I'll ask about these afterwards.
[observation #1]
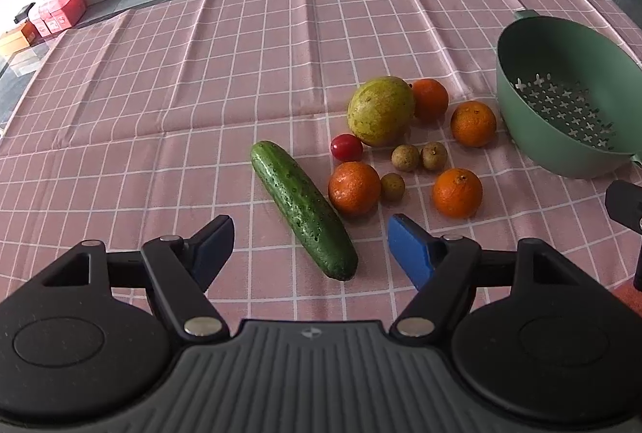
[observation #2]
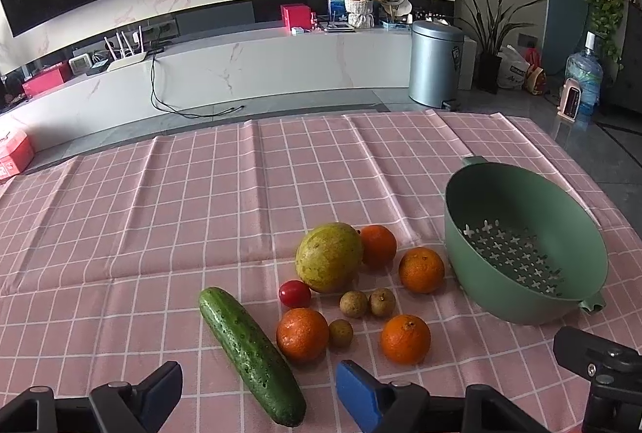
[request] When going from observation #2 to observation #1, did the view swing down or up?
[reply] Down.
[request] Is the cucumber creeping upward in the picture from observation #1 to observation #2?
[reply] No.
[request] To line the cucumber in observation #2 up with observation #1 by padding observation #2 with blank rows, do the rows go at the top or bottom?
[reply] Bottom.
